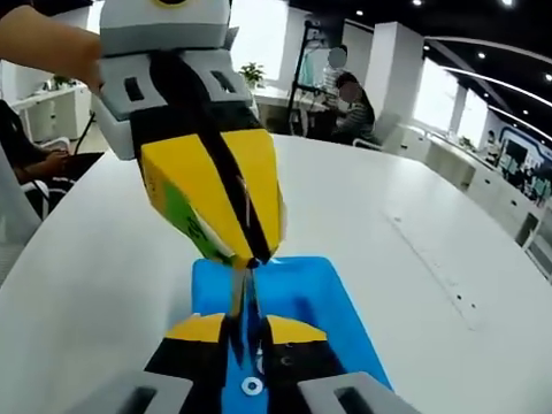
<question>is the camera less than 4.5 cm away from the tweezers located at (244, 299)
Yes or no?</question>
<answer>no</answer>
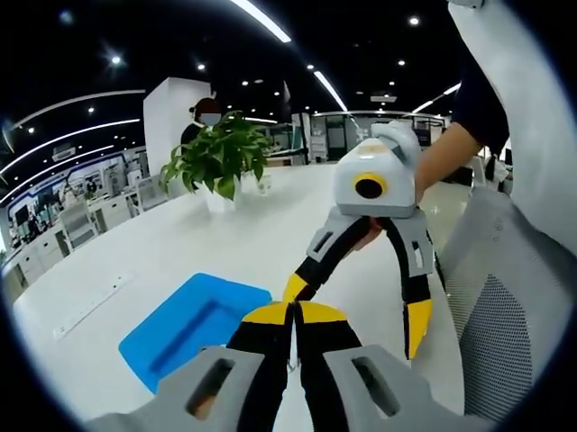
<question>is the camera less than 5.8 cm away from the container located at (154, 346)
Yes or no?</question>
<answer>no</answer>
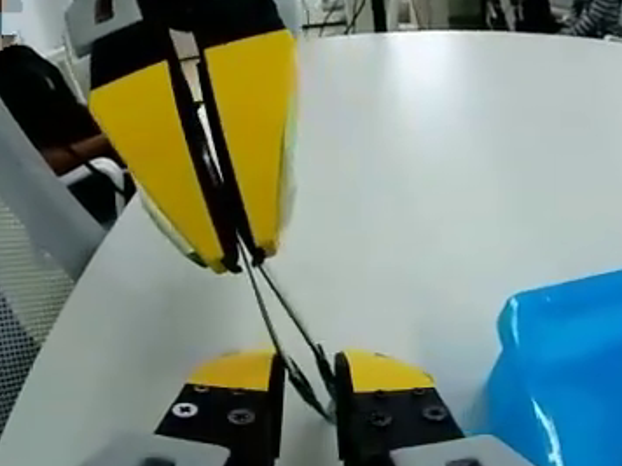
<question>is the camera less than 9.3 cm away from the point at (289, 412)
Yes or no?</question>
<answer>no</answer>
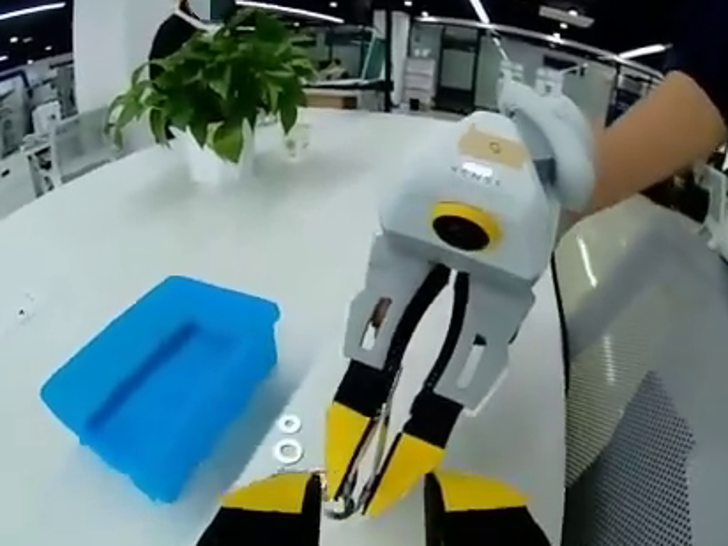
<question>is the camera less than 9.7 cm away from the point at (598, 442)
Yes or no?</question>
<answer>no</answer>
